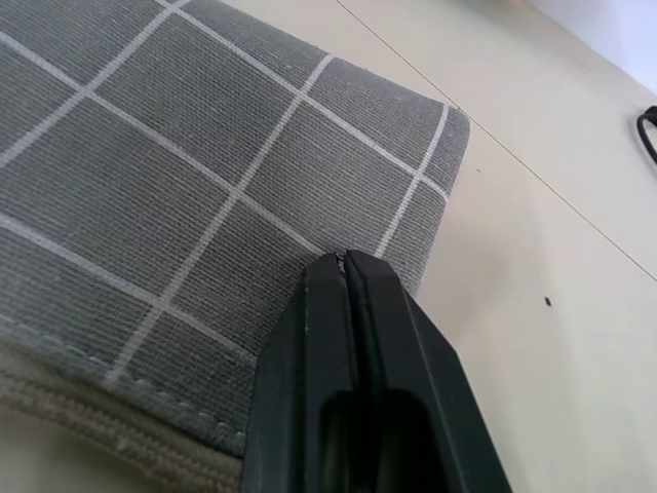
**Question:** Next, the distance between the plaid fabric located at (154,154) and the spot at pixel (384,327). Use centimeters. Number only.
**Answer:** 6.5

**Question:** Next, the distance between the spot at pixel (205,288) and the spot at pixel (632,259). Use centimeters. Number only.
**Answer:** 20.5

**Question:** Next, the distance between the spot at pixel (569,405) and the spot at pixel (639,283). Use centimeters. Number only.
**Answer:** 9.6

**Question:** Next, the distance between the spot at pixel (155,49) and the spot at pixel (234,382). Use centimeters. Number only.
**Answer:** 8.5

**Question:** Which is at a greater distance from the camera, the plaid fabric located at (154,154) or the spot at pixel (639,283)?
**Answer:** spot at pixel (639,283)

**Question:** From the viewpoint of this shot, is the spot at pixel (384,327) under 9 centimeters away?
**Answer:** yes

